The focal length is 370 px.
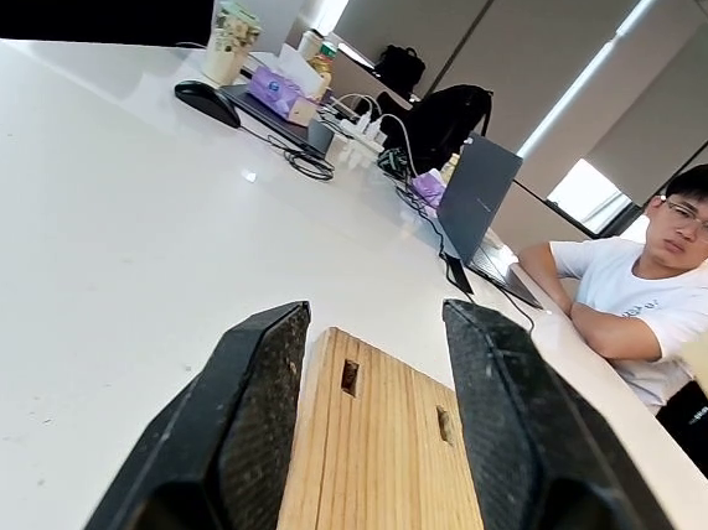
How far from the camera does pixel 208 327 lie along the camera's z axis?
10.27 inches

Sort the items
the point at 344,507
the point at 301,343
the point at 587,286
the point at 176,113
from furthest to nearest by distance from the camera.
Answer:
the point at 587,286, the point at 176,113, the point at 344,507, the point at 301,343

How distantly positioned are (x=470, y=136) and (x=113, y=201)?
85.0 centimetres

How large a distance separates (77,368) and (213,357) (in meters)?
0.167

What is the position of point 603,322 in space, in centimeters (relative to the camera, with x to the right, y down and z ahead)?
(59.6, 13.8, 87.6)

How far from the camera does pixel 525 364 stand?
65 millimetres

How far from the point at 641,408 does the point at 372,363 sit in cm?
69.9

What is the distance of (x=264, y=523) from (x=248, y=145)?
24.76 inches

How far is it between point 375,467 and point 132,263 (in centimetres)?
21.3

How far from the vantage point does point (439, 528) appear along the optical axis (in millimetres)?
200

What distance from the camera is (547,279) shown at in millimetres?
1093

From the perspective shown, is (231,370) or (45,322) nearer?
(231,370)

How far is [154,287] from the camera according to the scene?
263 mm

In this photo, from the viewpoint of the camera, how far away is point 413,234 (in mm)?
772

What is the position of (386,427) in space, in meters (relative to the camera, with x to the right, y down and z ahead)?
(0.021, 0.108, 0.243)

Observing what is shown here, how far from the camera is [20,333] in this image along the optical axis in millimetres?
189

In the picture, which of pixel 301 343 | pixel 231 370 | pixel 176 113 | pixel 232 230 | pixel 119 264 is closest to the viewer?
pixel 231 370

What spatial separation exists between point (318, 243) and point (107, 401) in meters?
0.312

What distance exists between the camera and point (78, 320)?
0.213m

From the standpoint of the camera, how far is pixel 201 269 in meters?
0.308

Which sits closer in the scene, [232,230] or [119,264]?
[119,264]

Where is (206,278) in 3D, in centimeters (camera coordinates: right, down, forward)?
(-11.6, 1.1, 30.2)

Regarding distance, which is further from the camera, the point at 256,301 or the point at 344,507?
the point at 256,301
